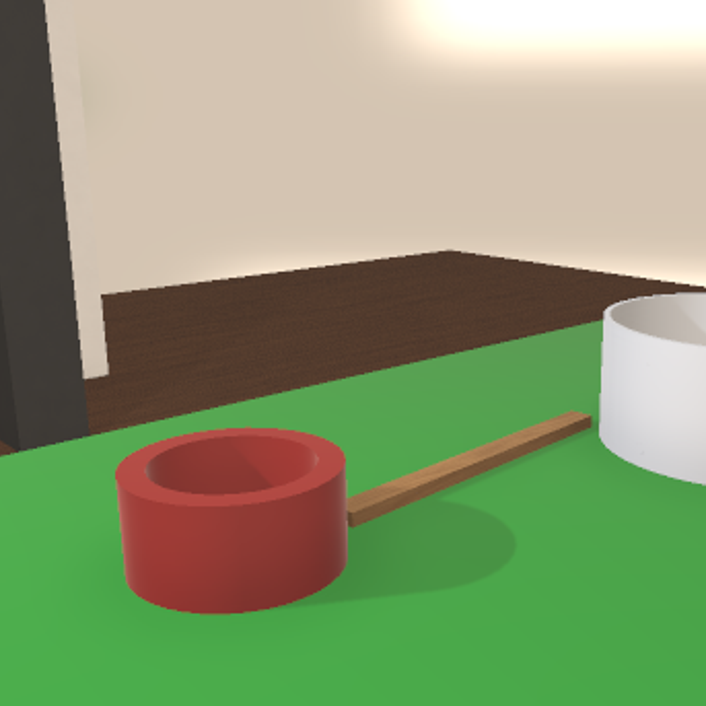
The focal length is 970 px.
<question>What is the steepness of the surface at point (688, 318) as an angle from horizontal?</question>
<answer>90°</answer>
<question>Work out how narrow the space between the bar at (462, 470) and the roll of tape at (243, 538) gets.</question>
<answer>1.0 cm</answer>
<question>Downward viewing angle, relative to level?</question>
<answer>14°</answer>
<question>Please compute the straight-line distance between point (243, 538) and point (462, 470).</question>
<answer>17.7 cm</answer>
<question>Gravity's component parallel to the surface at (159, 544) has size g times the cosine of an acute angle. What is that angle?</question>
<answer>0°</answer>
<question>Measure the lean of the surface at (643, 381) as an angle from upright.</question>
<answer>1°</answer>
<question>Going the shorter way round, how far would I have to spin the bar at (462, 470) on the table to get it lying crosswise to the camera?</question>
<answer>44°</answer>
